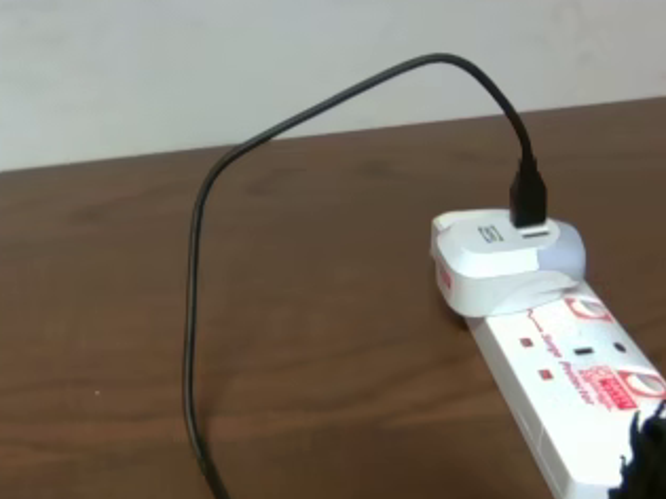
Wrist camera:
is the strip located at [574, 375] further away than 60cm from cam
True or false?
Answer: false
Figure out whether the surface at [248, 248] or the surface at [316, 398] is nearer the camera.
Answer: the surface at [316, 398]
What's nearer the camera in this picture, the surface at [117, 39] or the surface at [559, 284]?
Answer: the surface at [559, 284]
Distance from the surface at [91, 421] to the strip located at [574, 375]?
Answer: about 22.6cm
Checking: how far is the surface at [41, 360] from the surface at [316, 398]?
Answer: about 15.8cm
